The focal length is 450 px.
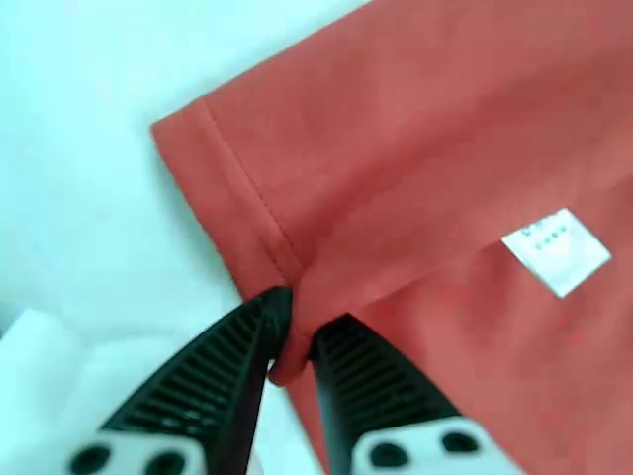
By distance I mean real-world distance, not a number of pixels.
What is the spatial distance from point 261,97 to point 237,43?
1.9 centimetres

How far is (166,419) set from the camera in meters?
0.083

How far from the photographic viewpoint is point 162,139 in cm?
14.3

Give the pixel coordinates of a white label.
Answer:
(556, 250)

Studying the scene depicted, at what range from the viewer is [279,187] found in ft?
0.466

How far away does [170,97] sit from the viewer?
5.74 inches

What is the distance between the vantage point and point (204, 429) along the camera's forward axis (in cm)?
8.1

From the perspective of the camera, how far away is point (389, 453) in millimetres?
77

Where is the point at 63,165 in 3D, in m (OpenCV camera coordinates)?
(-0.085, -0.024, 0.151)

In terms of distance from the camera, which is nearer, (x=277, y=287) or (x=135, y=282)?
(x=277, y=287)

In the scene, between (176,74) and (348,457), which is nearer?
(348,457)

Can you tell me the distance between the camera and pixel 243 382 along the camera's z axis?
0.307ft

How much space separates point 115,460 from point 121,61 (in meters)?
0.120

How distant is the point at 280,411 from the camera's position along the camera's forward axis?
0.171 m

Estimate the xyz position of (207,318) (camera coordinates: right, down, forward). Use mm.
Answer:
(-40, 29, 162)

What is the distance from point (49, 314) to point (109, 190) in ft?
0.174
